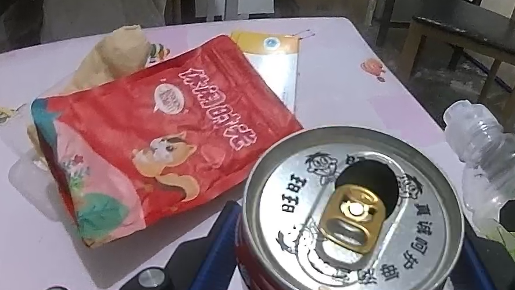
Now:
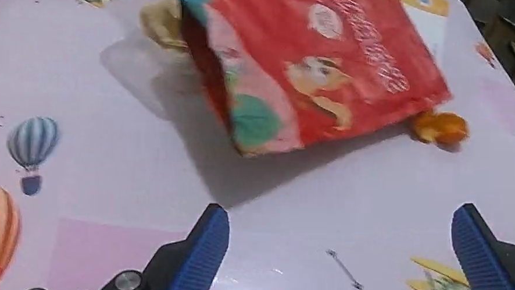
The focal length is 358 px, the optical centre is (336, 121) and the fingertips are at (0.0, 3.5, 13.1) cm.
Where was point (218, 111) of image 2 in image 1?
[71, 214]
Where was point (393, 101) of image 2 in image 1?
[241, 158]
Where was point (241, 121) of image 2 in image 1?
[87, 218]
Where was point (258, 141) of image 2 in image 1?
[104, 231]
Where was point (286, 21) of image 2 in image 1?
[132, 111]
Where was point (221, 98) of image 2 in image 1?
[70, 202]
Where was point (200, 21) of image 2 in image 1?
[49, 139]
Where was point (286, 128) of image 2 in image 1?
[131, 214]
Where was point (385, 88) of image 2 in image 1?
[232, 147]
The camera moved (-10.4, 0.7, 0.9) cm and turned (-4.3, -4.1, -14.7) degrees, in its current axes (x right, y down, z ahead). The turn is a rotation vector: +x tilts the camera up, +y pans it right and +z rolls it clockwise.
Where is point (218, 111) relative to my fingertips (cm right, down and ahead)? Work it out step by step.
Match in image 1: (71, 214)
Lens distortion: too large to triangulate
Estimated depth: about 18.8 cm
Right of the camera: about -6.5 cm
Down from the camera: about -0.5 cm
Offset = (right, down, depth) - fingertips = (-6.5, -0.5, 18.8) - (0.0, 3.5, 13.1) = (-6.5, -4.0, 5.7) cm
Between the fingers? no
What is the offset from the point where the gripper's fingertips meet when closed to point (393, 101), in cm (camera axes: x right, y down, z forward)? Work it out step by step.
Match in image 1: (241, 158)
Lens distortion: small
Without the rotation = (241, 158) rotated by (4.3, 4.1, 14.7) degrees = (265, 109)
Parallax in x = 265 - 393 = -128 px
Pixels from centre = 265 - 336 = -71 px
Depth = (focal length * move right - pixels from centre * move ahead) / parallax = (358 * (-10.4) - (-71) * 0.9) / (-128) = (-3723.2 - (-63.9)) / (-128) = -3659.3 / (-128) = 28.6 cm
Right of the camera = (x - centre x) * depth / focal length = (393 - 336) * 28.6 / 358 = 4.6 cm
Down from the camera = (y - centre y) * depth / focal length = (101 - 121) * 28.6 / 358 = -1.6 cm
Offset = (right, down, depth) - fingertips = (4.6, -1.6, 28.6) - (0.0, 3.5, 13.1) = (4.6, -5.1, 15.5) cm
Between the fingers? no
